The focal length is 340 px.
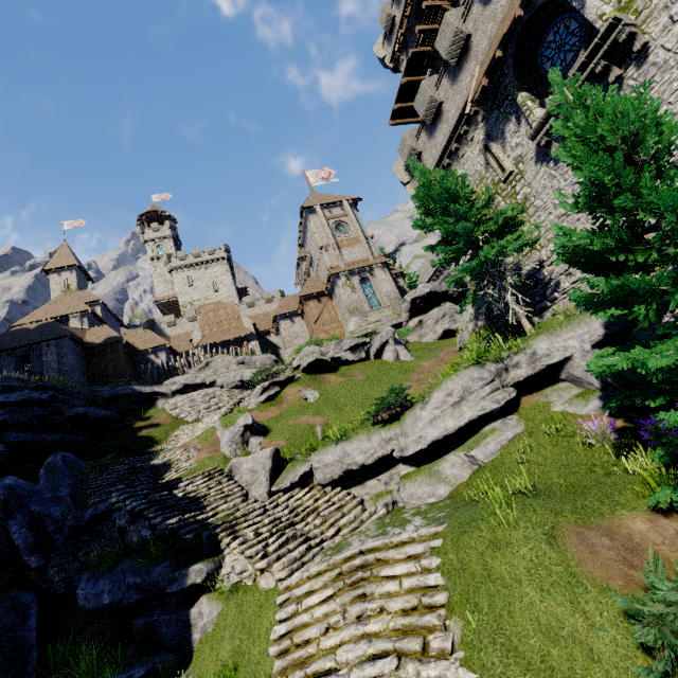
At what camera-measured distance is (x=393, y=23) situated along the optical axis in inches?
1110

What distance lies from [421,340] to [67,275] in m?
44.6

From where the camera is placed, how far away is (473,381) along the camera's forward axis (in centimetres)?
1003

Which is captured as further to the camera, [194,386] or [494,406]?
[194,386]

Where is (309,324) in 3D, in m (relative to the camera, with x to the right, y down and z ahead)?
(-3.17, -1.56, 36.88)

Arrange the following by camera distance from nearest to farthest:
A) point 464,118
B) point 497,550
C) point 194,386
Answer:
point 497,550 → point 464,118 → point 194,386

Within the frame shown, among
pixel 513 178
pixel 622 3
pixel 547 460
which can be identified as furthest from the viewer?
pixel 513 178

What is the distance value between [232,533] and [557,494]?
341 inches

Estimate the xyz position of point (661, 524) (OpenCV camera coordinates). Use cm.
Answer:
(478, 276, 502)

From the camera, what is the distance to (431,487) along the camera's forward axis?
952 centimetres

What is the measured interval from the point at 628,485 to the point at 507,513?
1.92 meters

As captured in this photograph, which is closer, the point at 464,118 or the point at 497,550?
the point at 497,550

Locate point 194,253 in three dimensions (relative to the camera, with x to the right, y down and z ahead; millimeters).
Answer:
(-26447, -15597, 62000)

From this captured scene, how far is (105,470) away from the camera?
51.4 ft

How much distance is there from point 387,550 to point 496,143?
17988 millimetres

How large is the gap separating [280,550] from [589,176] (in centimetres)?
1058

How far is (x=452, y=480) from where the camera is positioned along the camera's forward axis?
9.41 metres

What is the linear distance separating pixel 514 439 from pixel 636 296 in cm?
520

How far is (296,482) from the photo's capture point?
479 inches

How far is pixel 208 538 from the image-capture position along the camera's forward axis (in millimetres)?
10062

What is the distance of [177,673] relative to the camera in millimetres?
8258

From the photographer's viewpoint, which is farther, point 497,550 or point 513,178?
point 513,178

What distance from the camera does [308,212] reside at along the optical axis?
3788cm
